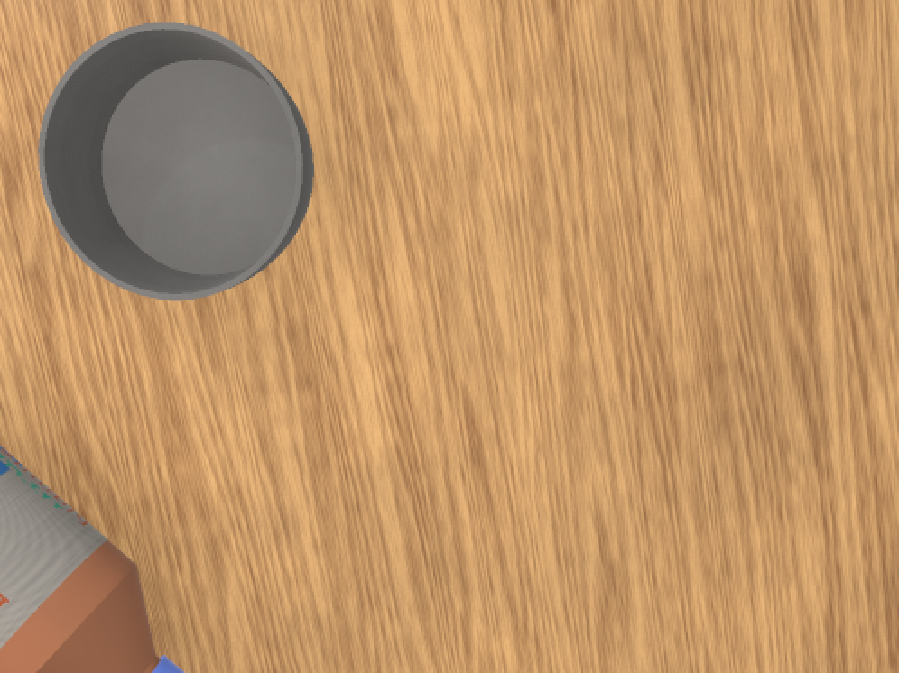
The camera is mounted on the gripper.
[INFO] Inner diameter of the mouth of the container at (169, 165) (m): 0.08
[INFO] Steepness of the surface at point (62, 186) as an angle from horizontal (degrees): 88
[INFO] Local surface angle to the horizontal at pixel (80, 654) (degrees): 43
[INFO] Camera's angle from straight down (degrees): 8
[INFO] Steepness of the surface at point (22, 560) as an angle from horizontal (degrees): 47
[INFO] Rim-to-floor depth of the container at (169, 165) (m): 0.04
